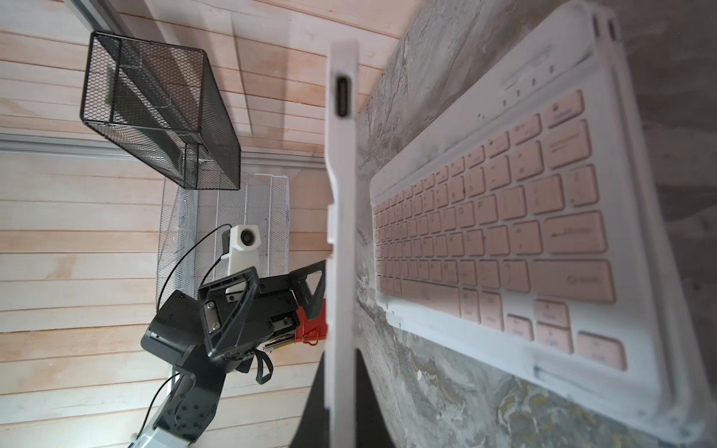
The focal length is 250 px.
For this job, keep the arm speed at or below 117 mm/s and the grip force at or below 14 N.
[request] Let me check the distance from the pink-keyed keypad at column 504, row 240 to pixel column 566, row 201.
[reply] Approx. 34 mm
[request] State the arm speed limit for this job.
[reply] 117 mm/s
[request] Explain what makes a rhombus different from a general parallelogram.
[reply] A rhombus has all four sides equal in length, while a general parallelogram only needs its opposite sides to be equal.
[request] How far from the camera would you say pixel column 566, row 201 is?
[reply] Approx. 106 mm
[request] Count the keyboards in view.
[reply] One keyboard
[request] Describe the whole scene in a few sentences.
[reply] A white keyboard with pink keys lies on a grey marbled surface, next to a thin white object with a small port in its edge. On the other side are pale wooden planks, a dark wire mesh basket and a black robotic arm with a white camera-like device. Something red is partly visible by the arm.
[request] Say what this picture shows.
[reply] It shows a pink-keyed white keyboard on a marbled surface, with a thin white object in the middle and a black robotic arm in front of a wood-plank background.
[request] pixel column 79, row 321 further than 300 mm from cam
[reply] Yes
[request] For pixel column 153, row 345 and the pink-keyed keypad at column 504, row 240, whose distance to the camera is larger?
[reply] Pixel column 153, row 345
